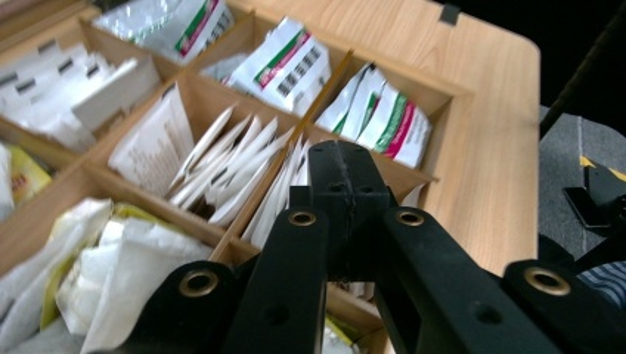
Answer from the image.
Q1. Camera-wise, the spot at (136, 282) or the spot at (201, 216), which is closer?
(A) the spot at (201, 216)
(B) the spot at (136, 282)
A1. (B)

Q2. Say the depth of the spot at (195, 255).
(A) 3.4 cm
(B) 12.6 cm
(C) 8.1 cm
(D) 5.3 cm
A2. (B)

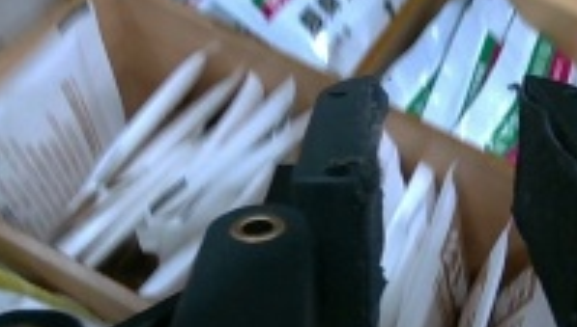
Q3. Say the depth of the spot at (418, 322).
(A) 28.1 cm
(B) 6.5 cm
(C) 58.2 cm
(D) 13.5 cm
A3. (D)

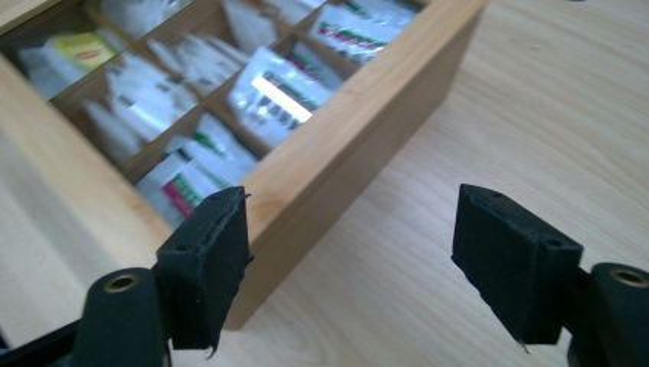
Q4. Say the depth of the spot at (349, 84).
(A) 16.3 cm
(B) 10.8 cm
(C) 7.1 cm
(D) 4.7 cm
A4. (A)

